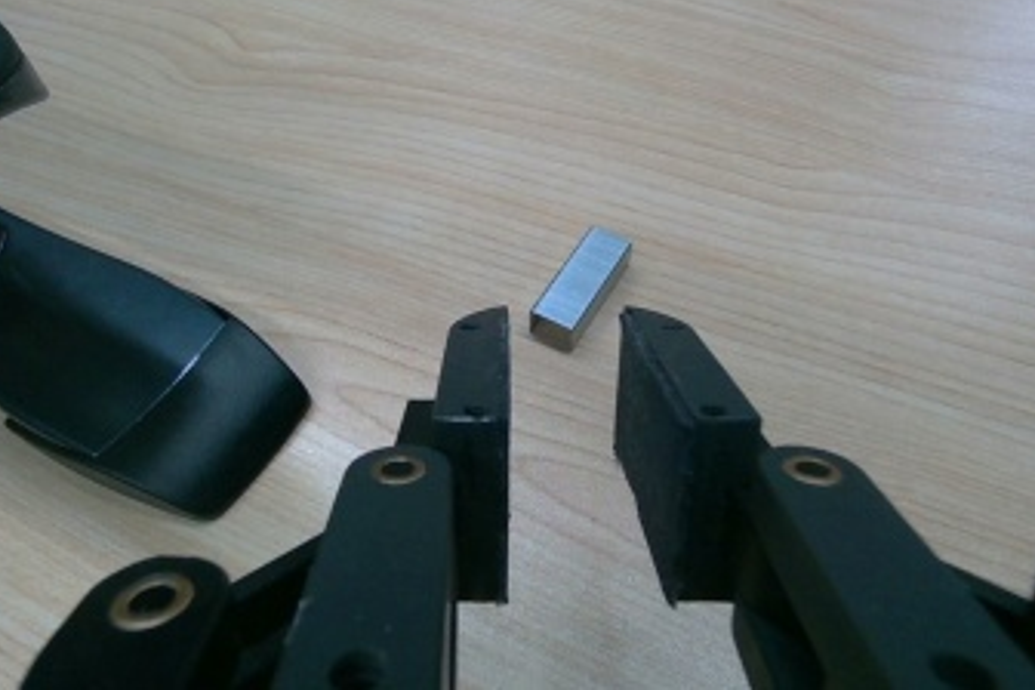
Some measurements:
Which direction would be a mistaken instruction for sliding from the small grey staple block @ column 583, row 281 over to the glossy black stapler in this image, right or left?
right
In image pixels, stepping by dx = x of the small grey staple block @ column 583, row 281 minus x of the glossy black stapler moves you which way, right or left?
right
